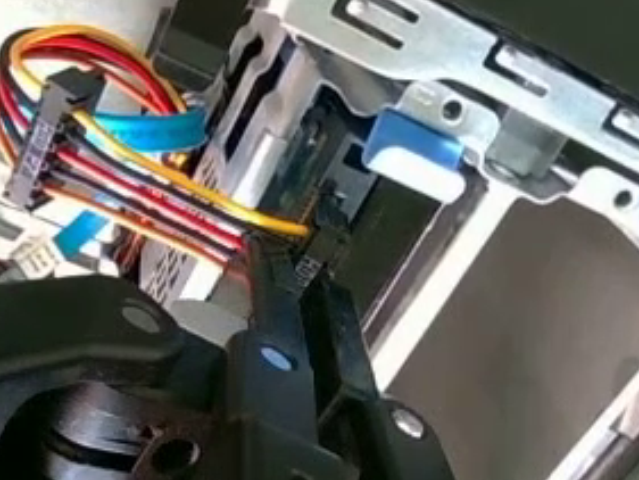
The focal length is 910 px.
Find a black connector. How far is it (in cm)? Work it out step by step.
Location: (73, 92)
Edge pixels: (16, 204), (83, 69)
Apparent span = √((83 − 16)² + (204 − 69)²) = 151 px
True span ≈ 2.6 cm
Distance = focal length × true span / apparent span = 910 × 2.6 / 151 = 15.7 cm
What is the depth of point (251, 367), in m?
0.12
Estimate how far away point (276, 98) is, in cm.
17.0
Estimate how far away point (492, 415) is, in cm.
23.9
